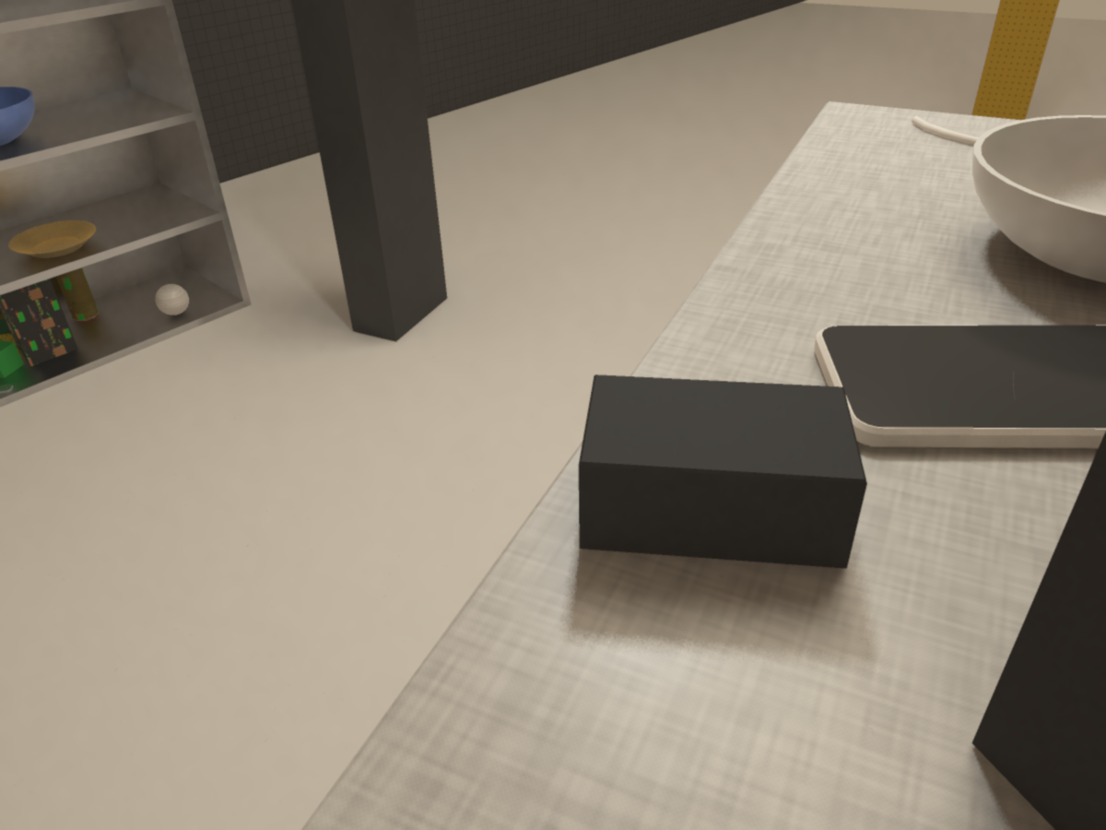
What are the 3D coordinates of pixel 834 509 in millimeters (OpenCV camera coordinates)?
(75, 25, 232)

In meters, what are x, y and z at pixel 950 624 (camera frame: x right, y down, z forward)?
(0.104, 0.055, 0.227)

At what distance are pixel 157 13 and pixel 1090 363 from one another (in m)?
1.763

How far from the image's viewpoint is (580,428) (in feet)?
5.068

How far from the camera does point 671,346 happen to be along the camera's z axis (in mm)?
344

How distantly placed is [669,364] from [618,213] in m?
2.056

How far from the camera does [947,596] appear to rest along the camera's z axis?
235 mm

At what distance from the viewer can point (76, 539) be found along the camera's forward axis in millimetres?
1348

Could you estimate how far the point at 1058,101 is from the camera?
299.6 cm

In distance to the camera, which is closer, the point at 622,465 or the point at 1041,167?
the point at 622,465

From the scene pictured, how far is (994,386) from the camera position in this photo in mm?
301

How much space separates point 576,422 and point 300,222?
1.177 m

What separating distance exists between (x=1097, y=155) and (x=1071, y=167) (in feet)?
0.043

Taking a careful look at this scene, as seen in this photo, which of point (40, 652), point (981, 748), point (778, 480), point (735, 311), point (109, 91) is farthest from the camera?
point (109, 91)

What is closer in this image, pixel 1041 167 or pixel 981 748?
pixel 981 748

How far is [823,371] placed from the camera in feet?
1.056

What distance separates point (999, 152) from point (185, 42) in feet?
8.036

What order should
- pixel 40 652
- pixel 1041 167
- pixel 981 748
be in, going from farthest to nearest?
1. pixel 40 652
2. pixel 1041 167
3. pixel 981 748

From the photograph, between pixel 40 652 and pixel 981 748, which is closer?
pixel 981 748

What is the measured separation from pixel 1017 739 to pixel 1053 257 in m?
0.250

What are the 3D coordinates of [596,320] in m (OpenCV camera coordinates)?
(0.094, -0.202, 1.856)

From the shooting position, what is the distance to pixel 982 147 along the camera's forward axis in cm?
40.0

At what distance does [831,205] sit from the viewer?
45.4 centimetres
